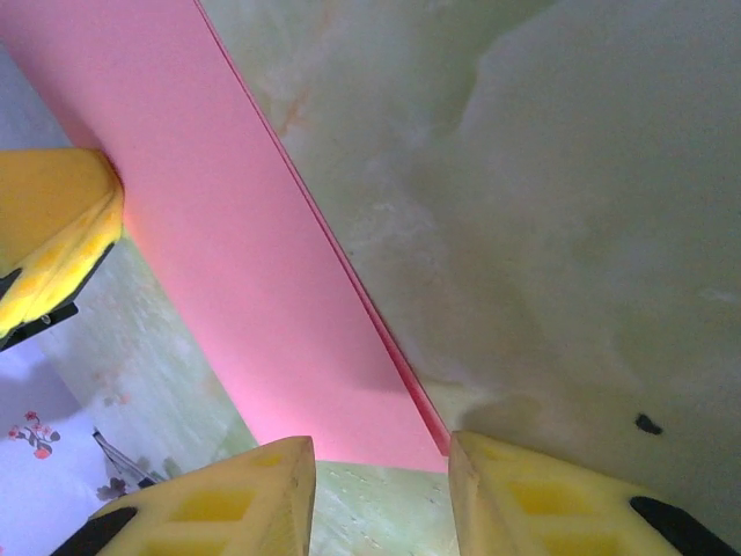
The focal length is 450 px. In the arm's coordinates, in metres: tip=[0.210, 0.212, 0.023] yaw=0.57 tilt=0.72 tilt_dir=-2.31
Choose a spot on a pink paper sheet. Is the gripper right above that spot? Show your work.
Pink paper sheet: pixel (134, 75)
Where the gripper would land: (417, 417)
Error right in the picture ≈ -0.081 m
Error up in the picture ≈ 0.064 m
Picture right, in the arm's axes = (cos(yaw), sin(yaw)) = (cos(0.57), sin(0.57)) = (0.842, 0.540)
Picture up, in the arm's axes = (-sin(yaw), cos(yaw)) = (-0.540, 0.842)
Move = error right × picture right + error up × picture up = -0.081 × (0.842, 0.540) + 0.064 × (-0.540, 0.842) = (-0.103, 0.010) m
New position = tip + move = (0.210, 0.212) + (-0.103, 0.010) = (0.107, 0.222) m
Length of the move = √((-0.103)² + 0.010²) = 0.103 m
Lined up (within 0.02 m)? 0.103 ≥ 0.02, so no
